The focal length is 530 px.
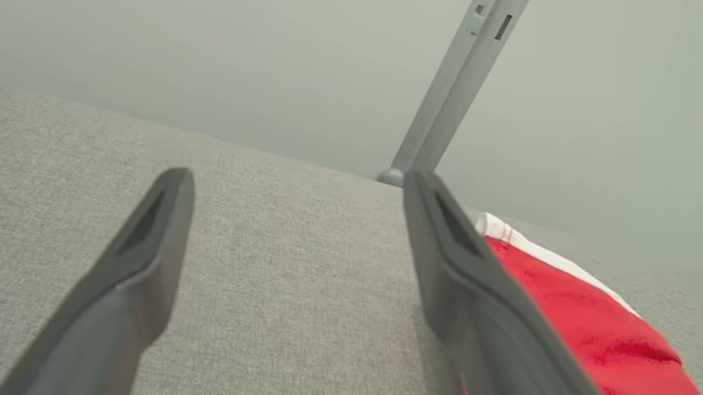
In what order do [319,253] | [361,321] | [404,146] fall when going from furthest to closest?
[404,146]
[319,253]
[361,321]

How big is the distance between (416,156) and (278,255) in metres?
0.51

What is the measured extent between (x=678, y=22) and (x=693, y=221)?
368 millimetres

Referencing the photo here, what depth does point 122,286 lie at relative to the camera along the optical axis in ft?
0.24

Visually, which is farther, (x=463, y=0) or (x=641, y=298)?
(x=463, y=0)

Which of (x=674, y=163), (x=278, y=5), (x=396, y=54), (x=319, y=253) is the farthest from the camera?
(x=674, y=163)

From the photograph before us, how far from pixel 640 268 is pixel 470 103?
32.7 centimetres

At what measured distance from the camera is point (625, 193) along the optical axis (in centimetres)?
90.5

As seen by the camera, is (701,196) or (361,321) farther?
(701,196)

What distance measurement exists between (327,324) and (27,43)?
1.915 ft

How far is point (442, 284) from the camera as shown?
0.288 ft

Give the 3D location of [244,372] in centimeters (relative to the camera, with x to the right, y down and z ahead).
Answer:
(-5.0, 8.2, 24.9)

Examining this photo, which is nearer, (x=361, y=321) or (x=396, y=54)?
(x=361, y=321)

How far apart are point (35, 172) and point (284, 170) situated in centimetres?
19.1

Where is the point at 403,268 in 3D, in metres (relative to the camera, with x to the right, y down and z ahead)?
(0.034, 0.047, 0.366)

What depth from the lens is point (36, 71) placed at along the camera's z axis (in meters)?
0.64

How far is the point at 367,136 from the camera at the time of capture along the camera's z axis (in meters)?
0.77

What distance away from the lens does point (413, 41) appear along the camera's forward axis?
70.5cm

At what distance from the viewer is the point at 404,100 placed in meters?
0.75

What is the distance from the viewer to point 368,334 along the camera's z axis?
0.987 ft

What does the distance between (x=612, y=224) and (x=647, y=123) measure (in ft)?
0.61

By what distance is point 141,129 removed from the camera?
1.324 ft

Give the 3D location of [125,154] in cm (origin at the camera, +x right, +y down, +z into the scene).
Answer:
(-15.9, -3.0, 35.6)
